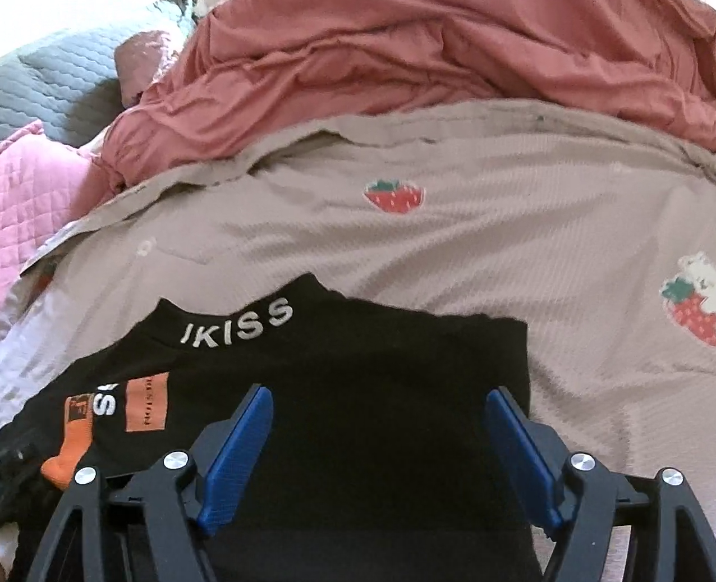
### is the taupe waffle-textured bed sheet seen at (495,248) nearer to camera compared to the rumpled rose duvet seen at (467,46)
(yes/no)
yes

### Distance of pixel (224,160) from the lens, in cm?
44.7 cm

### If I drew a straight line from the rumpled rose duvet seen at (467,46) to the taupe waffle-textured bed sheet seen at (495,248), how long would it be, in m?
0.340 m

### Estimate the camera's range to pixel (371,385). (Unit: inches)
7.4 in

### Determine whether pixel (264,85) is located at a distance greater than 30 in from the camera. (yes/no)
no

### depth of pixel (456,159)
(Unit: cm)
34.4 cm

